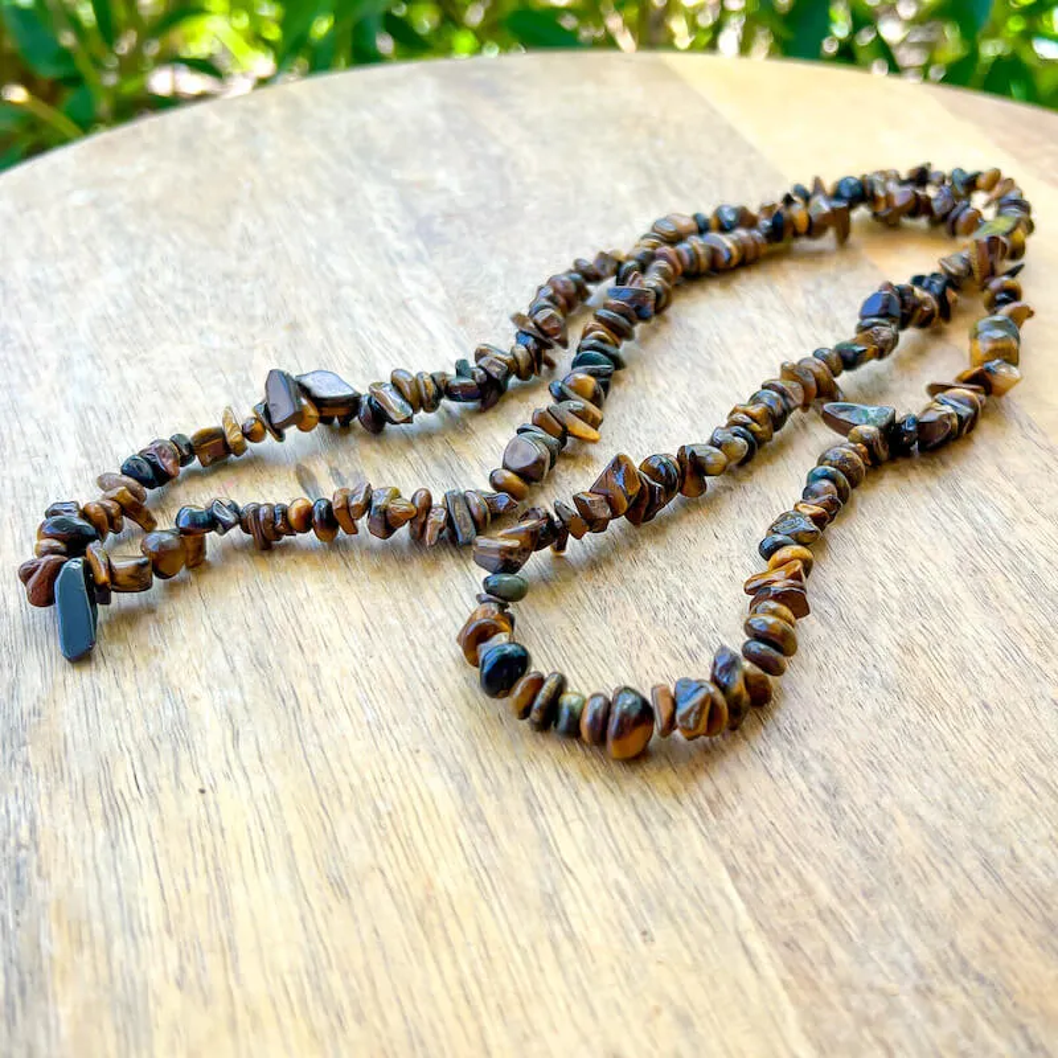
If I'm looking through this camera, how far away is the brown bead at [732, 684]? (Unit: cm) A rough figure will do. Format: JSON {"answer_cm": 23}
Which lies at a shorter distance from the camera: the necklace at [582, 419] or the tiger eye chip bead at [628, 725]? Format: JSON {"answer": "tiger eye chip bead"}
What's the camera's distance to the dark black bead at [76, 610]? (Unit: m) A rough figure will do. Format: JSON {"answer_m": 0.24}
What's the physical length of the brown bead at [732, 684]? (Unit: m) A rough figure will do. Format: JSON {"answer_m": 0.01}
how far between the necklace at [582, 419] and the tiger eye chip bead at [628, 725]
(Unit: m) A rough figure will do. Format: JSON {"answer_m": 0.06}
